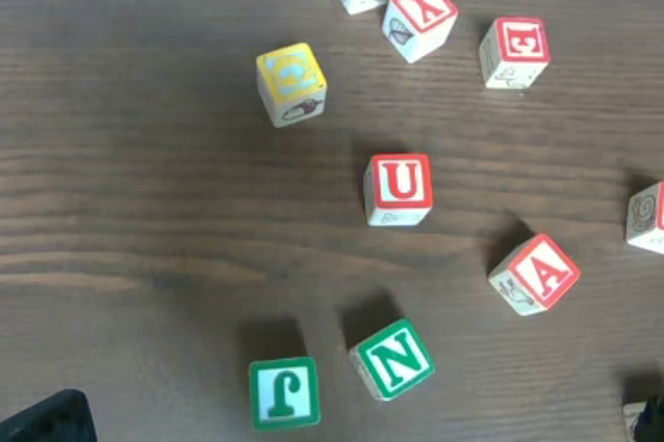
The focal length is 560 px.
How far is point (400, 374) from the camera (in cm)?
26.0
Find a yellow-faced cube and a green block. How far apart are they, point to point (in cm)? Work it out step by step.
Yellow-faced cube: pixel (291, 74), depth: about 29.6 cm
Green block: pixel (282, 378), depth: about 25.3 cm
Offset in the image plane: about 15.0 cm
Depth offset = 29.6 - 25.3 = 4.3 cm
Distance = sqrt(offset in the image plane^2 + depth offset^2) = sqrt(15.0^2 + 4.3^2) = 15.6 cm
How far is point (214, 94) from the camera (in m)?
0.320
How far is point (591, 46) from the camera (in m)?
0.367
